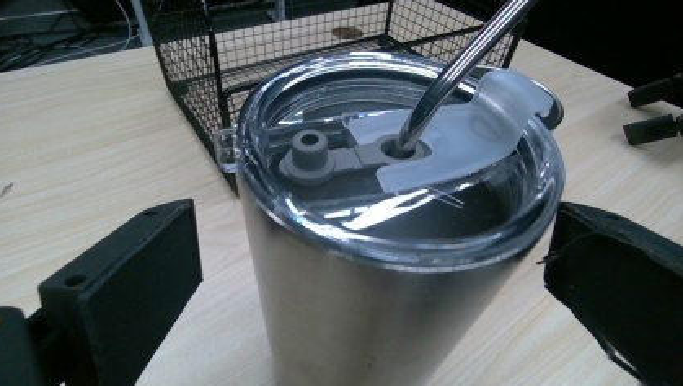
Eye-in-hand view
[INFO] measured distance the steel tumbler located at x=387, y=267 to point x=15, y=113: 17.7 inches
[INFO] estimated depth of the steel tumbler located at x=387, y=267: 2.9 inches
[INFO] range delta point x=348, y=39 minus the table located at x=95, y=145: 8.0 inches
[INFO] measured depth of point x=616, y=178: 13.7 inches
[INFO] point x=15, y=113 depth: 13.9 inches
